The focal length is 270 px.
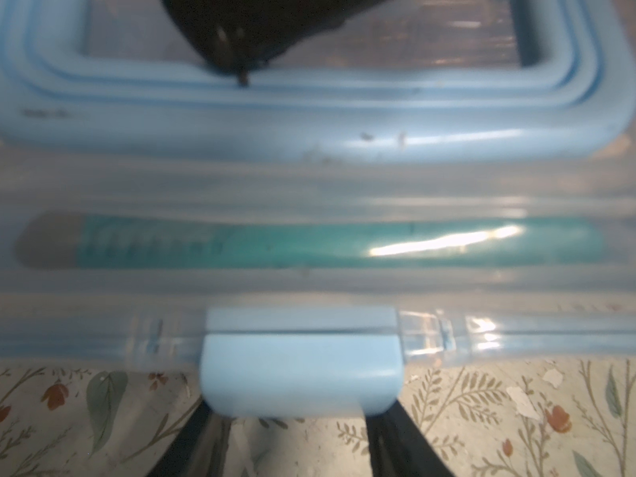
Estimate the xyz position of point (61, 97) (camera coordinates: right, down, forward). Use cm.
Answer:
(-4.7, -2.4, 4.6)

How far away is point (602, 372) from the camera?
16.2 cm

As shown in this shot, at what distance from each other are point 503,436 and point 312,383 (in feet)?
0.457

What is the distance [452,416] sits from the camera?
0.144 m

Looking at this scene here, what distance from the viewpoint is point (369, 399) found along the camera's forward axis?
6.6 centimetres

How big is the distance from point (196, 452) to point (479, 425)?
0.147 meters

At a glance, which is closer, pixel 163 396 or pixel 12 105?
pixel 12 105

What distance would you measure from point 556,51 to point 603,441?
188mm

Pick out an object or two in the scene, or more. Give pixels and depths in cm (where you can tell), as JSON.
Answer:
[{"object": "blue latch", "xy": [300, 371], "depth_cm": 6.4}, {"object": "light-blue handle", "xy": [203, 123]}]

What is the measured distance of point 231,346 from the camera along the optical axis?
64mm

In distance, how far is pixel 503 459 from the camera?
0.141 metres

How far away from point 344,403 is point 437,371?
106 mm

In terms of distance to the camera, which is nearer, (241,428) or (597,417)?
(241,428)

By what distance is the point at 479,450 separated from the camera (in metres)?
0.140

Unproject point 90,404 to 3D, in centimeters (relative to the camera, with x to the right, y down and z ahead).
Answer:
(-11.5, 7.8, 12.6)

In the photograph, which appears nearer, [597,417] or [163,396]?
[163,396]

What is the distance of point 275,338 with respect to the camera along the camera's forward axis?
66mm

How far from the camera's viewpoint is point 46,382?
126mm
